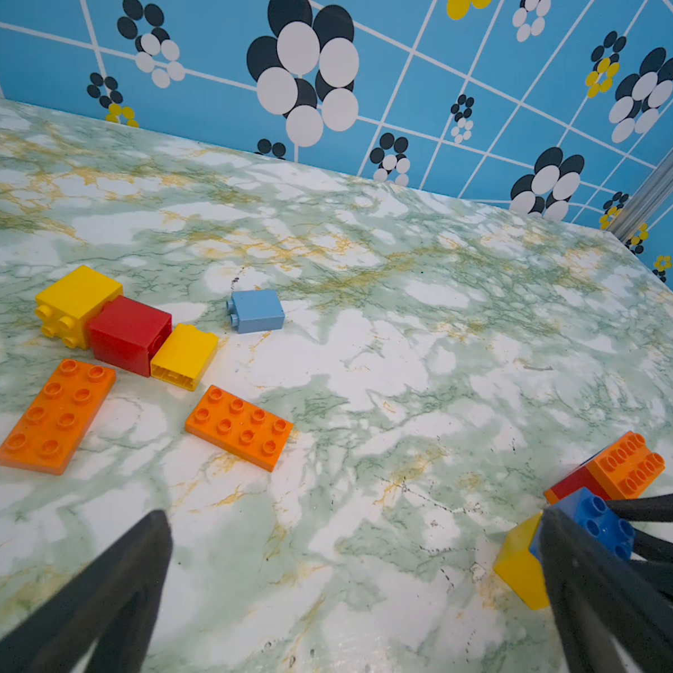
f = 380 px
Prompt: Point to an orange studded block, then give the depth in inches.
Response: (626, 466), 10.9 in

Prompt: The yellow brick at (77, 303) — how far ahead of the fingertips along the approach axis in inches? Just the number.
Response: 6.5

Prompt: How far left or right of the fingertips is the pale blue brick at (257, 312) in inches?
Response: left: 3.0

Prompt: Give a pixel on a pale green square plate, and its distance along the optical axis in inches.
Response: Not in the image

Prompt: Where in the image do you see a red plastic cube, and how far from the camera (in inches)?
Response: (128, 335), 9.8 in

